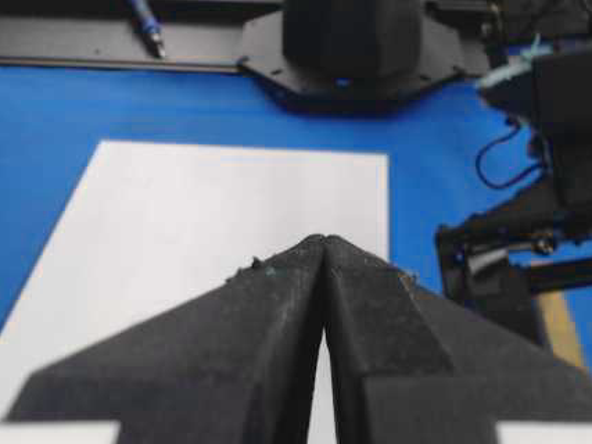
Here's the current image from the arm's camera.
Q1. Please report the distance between the lens and the board at (234, 221). A rough figure will do.
A1. 61 centimetres.

Q2. Distance of the spot at pixel (76, 200) from the lens? A rough figure will do.
A2. 63 centimetres.

Q3. What's the z-distance of the spot at pixel (409, 240) from the camera? A rough figure will do.
A3. 60 centimetres.

Q4. Camera distance of the spot at pixel (445, 161)? A rough figure will do.
A4. 68 centimetres.

Q5. Camera distance of the spot at pixel (479, 17)? A rough figure will do.
A5. 90 centimetres.

Q6. Estimate the true distance between the spot at pixel (409, 240) and the board at (234, 221). A rough figure will do.
A6. 12 centimetres.

Q7. Kindly provide the distance between the spot at pixel (401, 122) and the spot at pixel (114, 114). A rough figure will do.
A7. 24 centimetres.

